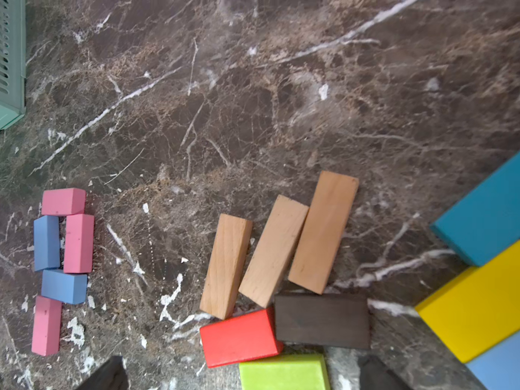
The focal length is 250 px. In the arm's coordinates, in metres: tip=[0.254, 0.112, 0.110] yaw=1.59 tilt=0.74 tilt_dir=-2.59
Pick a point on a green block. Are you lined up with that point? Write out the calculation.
Green block: at (285, 385)
Going straight down, the gripper lands at: (297, 326)
Error right in the image ≈ -0.010 m
Error up in the image ≈ -0.038 m
Image right, in the arm's axes = (cos(yaw), sin(yaw)) = (cos(1.59), sin(1.59)) = (-0.019, 1.000)
Image up, in the arm's axes = (-sin(yaw), cos(yaw)) = (-1.000, -0.019)
Move = error right × image right + error up × image up = -0.010 × (-0.019, 1.000) + (-0.038) × (-1.000, -0.019) = (0.038, -0.009) m
Target = tip + move = (0.254, 0.112) + (0.038, -0.009) = (0.292, 0.103) m
Distance to move = √(0.038² + (-0.009)²) = 0.039 m
Lined up (within 0.02 m)? 0.039 ≥ 0.02, so no
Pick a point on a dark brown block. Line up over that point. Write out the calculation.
Dark brown block: at (322, 320)
Going straight down, the gripper lands at: (297, 326)
Error right in the image ≈ 0.016 m
Error up in the image ≈ 0.005 m
Image right, in the arm's axes = (cos(yaw), sin(yaw)) = (cos(1.59), sin(1.59)) = (-0.019, 1.000)
Image up, in the arm's axes = (-sin(yaw), cos(yaw)) = (-1.000, -0.019)
Move = error right × image right + error up × image up = 0.016 × (-0.019, 1.000) + 0.005 × (-1.000, -0.019) = (-0.005, 0.016) m
Target = tip + move = (0.254, 0.112) + (-0.005, 0.016) = (0.249, 0.128) m
Distance to move = √((-0.005)² + 0.016²) = 0.017 m
Lined up before moving (within 0.02 m)? 0.017 < 0.02, so yes
